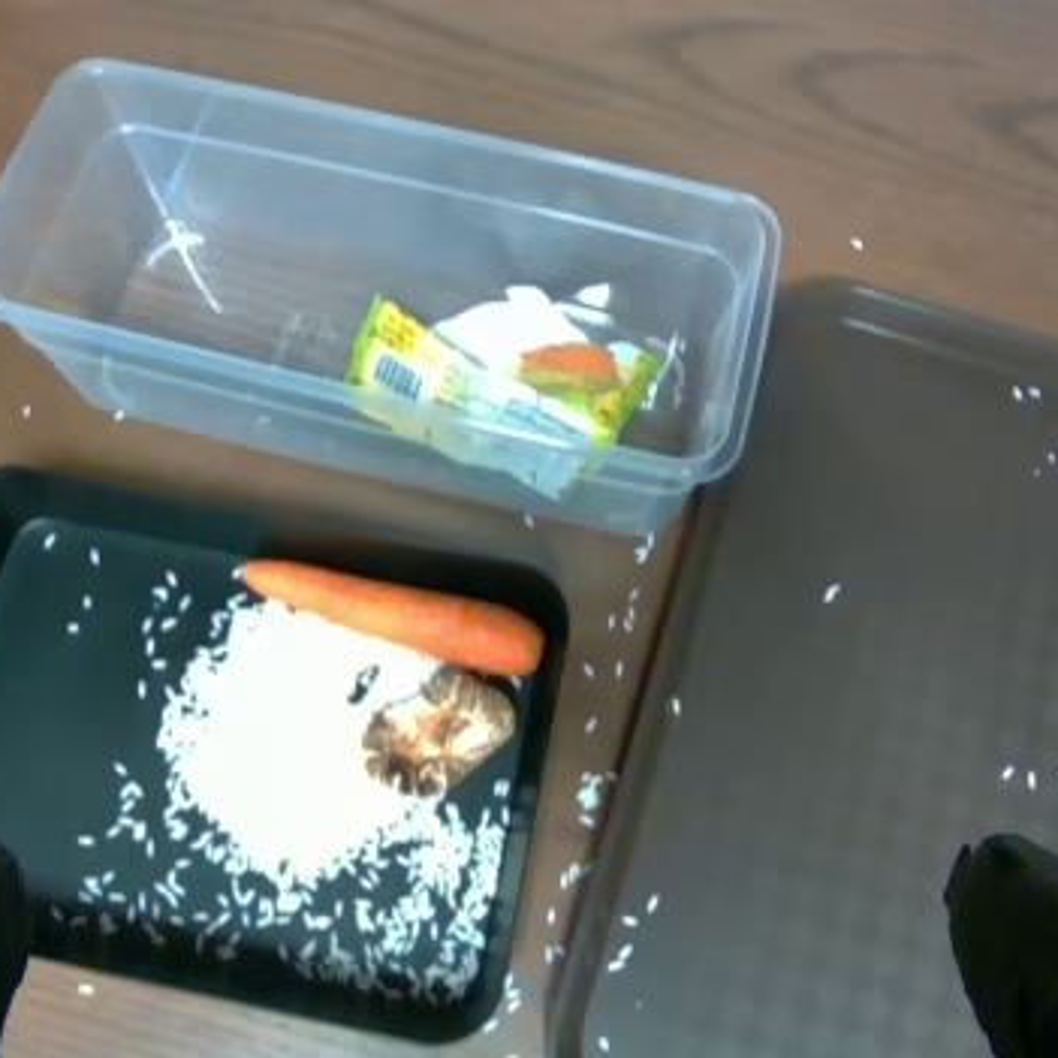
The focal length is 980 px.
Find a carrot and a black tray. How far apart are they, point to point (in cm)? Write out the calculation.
Carrot: at (450, 628), depth: about 41.3 cm
Black tray: at (22, 739), depth: about 41.8 cm
Offset in the image plane: about 19.0 cm
Depth offset = 41.8 - 41.3 = 0.5 cm
Straight-line distance = sqrt(offset in the image plane^2 + depth offset^2) = sqrt(19.0^2 + 0.5^2) = 19.0 cm
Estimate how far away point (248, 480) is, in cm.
46.3
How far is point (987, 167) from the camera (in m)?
0.532
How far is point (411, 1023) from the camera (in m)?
0.381
